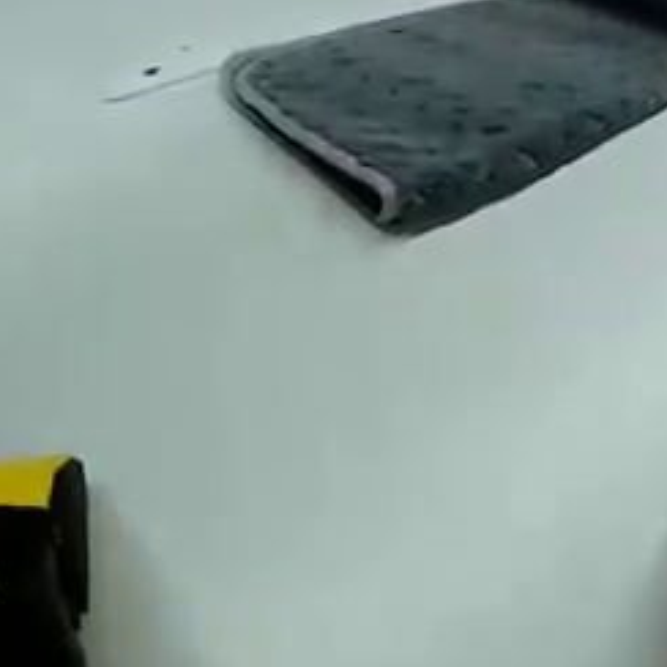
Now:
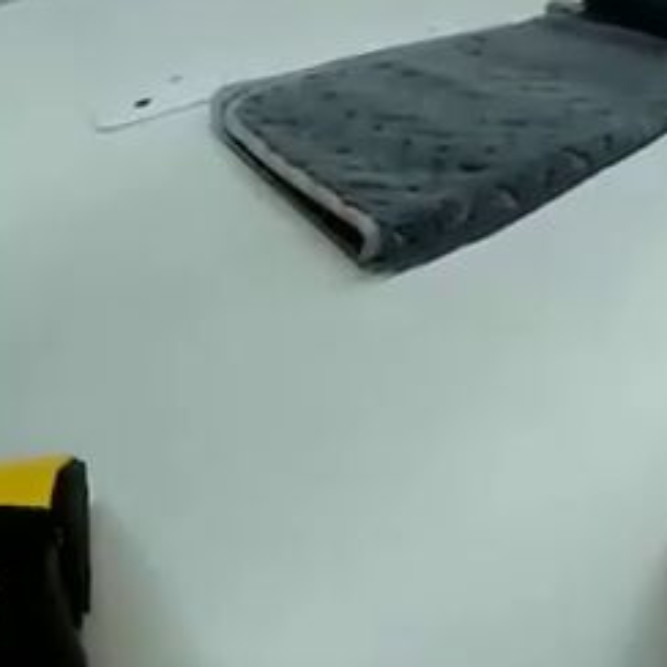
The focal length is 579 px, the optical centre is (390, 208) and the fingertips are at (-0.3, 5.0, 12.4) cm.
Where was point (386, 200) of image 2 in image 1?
[405, 162]
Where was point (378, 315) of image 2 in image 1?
[397, 280]
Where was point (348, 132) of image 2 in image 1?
[363, 96]
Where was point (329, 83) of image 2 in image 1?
[342, 48]
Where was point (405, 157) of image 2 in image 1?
[422, 120]
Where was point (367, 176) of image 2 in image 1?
[385, 138]
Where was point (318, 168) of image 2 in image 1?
[334, 131]
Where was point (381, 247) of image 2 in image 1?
[399, 208]
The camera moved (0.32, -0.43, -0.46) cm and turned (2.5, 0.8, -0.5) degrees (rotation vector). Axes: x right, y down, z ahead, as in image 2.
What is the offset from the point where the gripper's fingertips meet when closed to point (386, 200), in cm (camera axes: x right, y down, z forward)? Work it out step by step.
Same point in image 1: (405, 162)
Lens distortion: small
With the camera's turn undone = (405, 162) rotated by (-2.5, -0.8, 0.5) degrees = (397, 187)
Disparity in y = 187 - 200 = -13 px
Pixels from centre = 187 - 208 = -21 px
Depth = (focal length * move down - pixels from centre * move ahead) / disparity = (579 * (-0.43) - (-21) * (-0.46)) / (-13) = (-248.97 - 9.66) / (-13) = -258.63 / (-13) = 19.9 cm
Right of the camera = (x - centre x) * depth / focal length = (386 - 390) * 19.9 / 579 = -0.1 cm
Down from the camera = (y - centre y) * depth / focal length = (200 - 208) * 19.9 / 579 = -0.3 cm
Offset = (right, down, depth) - fingertips = (-0.1, -0.3, 19.9) - (-0.3, 5.0, 12.4) = (0.2, -5.3, 7.5) cm
Between the fingers? no
